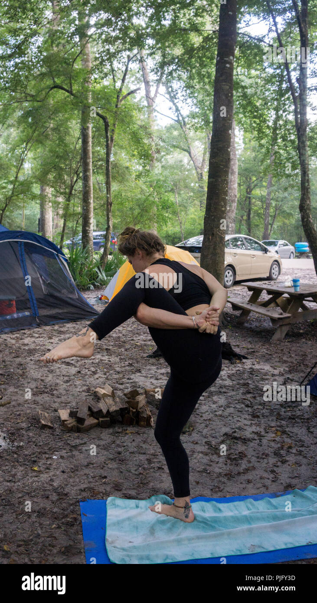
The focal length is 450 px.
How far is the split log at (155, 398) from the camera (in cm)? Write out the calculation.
Edges: (157, 387), (157, 409)
Physical span ≈ 23.4 cm
Span in the image = 409 − 387 = 22 px
Distance from the camera = focal length × physical span ÷ span in the image = 450 × 23.4 ÷ 22 = 478.6 cm
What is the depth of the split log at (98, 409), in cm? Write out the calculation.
Edges: (89, 408), (107, 408)
Physical span ≈ 17.4 cm
Span in the image = 107 − 89 = 18 px
Distance from the camera = focal length × physical span ÷ span in the image = 450 × 17.4 ÷ 18 = 435.0 cm
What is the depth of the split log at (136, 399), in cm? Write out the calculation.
Edges: (135, 389), (135, 410)
Physical span ≈ 19.9 cm
Span in the image = 410 − 389 = 21 px
Distance from the camera = focal length × physical span ÷ span in the image = 450 × 19.9 ÷ 21 = 426.4 cm
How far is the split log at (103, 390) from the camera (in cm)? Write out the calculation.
Edges: (94, 391), (114, 391)
Physical span ≈ 20.3 cm
Span in the image = 114 − 94 = 20 px
Distance from the camera = focal length × physical span ÷ span in the image = 450 × 20.3 ÷ 20 = 456.8 cm
